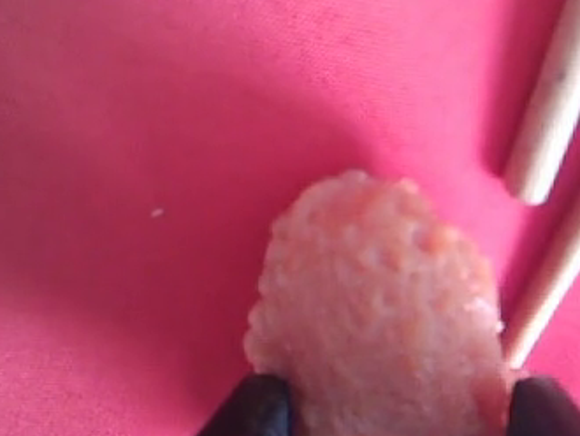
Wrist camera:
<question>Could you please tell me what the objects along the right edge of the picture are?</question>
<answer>Two pale wooden sticks</answer>
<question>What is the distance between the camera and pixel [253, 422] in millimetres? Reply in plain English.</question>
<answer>From the lens, pixel [253, 422] is about 102 millimeters away.</answer>
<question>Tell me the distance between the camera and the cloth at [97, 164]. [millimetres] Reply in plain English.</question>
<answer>The range from the camera to the cloth at [97, 164] is 112 millimeters.</answer>
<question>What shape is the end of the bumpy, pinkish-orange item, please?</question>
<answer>Rounded, with bumpy edges</answer>
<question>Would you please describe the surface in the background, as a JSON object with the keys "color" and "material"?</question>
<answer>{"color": "pink", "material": "fabric"}</answer>
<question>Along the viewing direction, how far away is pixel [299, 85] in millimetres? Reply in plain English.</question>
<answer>The z-distance from the camera to pixel [299, 85] is 110 millimeters.</answer>
